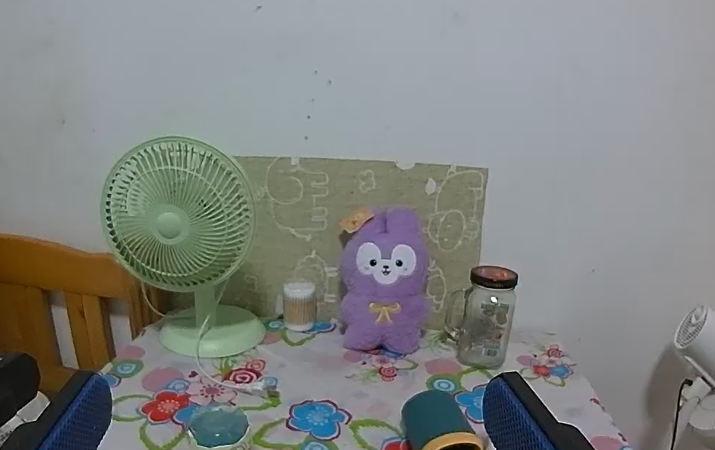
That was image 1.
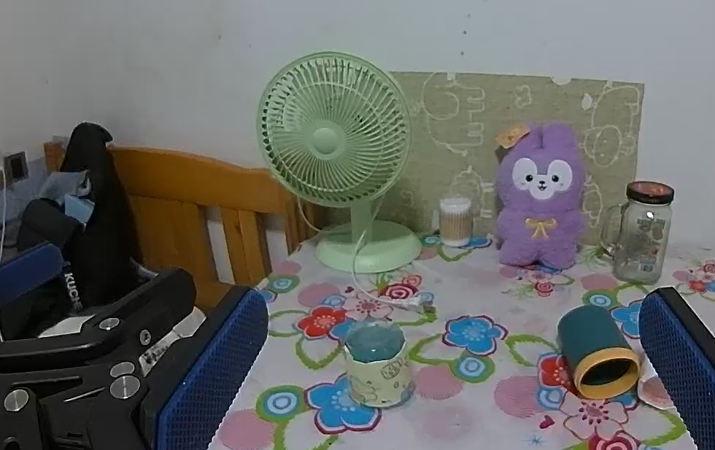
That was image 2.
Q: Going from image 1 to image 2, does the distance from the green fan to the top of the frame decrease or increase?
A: decrease
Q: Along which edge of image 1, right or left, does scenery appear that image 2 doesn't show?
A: right
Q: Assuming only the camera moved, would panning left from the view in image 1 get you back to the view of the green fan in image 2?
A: yes
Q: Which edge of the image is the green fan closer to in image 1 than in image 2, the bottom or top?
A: bottom
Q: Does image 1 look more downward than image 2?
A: no
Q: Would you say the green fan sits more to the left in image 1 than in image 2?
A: yes
